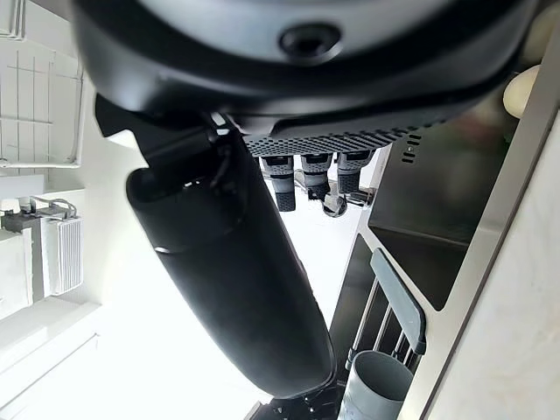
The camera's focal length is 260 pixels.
Operator: Would you say the point at (380, 129) lies more than 0.09 m from where the camera is?
Robot: No.
Operator: Estimate depth: the point at (540, 369). Measure in m.
Robot: 0.110 m.
Operator: Which one is less deep in the scene, the point at (252, 129) or the point at (249, 366)?
Robot: The point at (252, 129).
Operator: Which one is closer up, the point at (395, 133) or the point at (518, 337)?
Robot: The point at (395, 133).
Operator: How far into the scene is the point at (507, 194), counting from the camera in m?
Robot: 0.169 m.
Operator: what's the real distance the point at (507, 194) to the point at (252, 129)
Measure in m.
Robot: 0.185 m.
